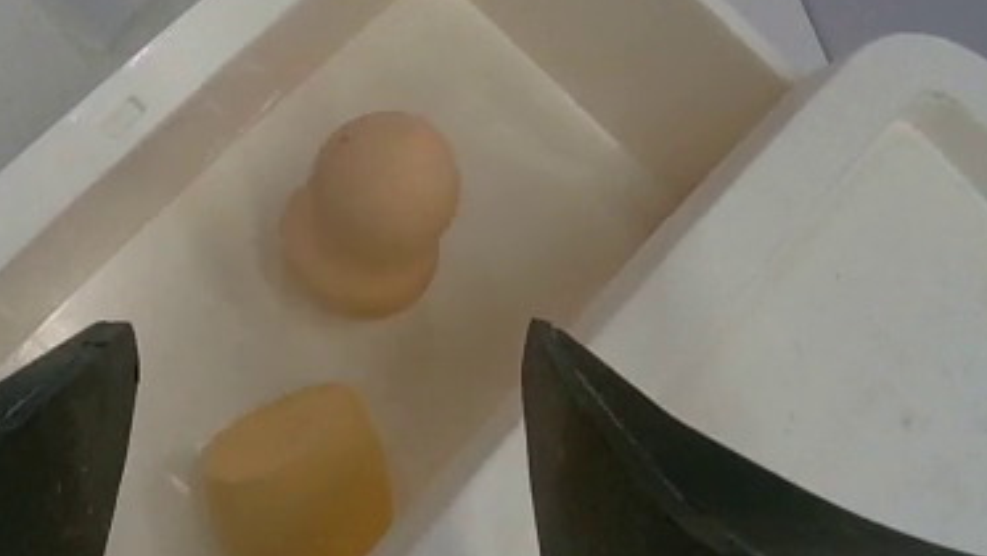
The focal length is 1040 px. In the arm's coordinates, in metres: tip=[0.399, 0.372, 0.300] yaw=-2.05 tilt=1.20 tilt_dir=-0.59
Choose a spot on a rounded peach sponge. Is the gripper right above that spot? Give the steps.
Rounded peach sponge: pixel (371, 210)
Going straight down, the gripper lands at: (224, 425)
Error right in the image ≈ 0.030 m
Error up in the image ≈ 0.049 m
Image right, in the arm's axes = (cos(yaw), sin(yaw)) = (cos(-2.05), sin(-2.05)) = (-0.461, -0.887)
Image up, in the arm's axes = (-sin(yaw), cos(yaw)) = (0.887, -0.461)
Move = error right × image right + error up × image up = 0.030 × (-0.461, -0.887) + 0.049 × (0.887, -0.461) = (0.030, -0.049) m
New position = tip + move = (0.399, 0.372) + (0.030, -0.049) = (0.429, 0.323) m
Distance to move = √(0.030² + (-0.049)²) = 0.057 m
Lined up (within 0.02 m)? 0.057 ≥ 0.02, so no
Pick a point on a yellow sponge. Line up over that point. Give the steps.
Yellow sponge: pixel (297, 496)
Going straight down, the gripper lands at: (224, 425)
Error right in the image ≈ 0.012 m
Error up in the image ≈ -0.017 m
Image right, in the arm's axes = (cos(yaw), sin(yaw)) = (cos(-2.05), sin(-2.05)) = (-0.461, -0.887)
Image up, in the arm's axes = (-sin(yaw), cos(yaw)) = (0.887, -0.461)
Move = error right × image right + error up × image up = 0.012 × (-0.461, -0.887) + (-0.017) × (0.887, -0.461) = (-0.021, -0.003) m
New position = tip + move = (0.399, 0.372) + (-0.021, -0.003) = (0.378, 0.369) m
Distance to move = √((-0.021)² + (-0.003)²) = 0.021 m
Lined up before moving (within 0.02 m)? 0.021 ≥ 0.02, so no
